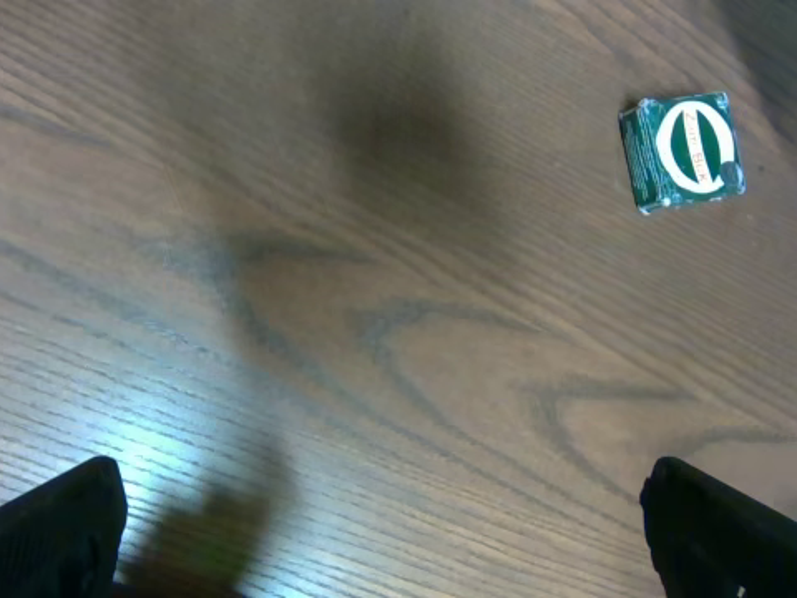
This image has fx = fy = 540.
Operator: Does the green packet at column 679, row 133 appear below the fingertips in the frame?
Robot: no
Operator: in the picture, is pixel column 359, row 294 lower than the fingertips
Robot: no
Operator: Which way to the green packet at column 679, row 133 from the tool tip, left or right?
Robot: right
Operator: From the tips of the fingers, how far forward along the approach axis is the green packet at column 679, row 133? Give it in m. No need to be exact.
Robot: 0.26
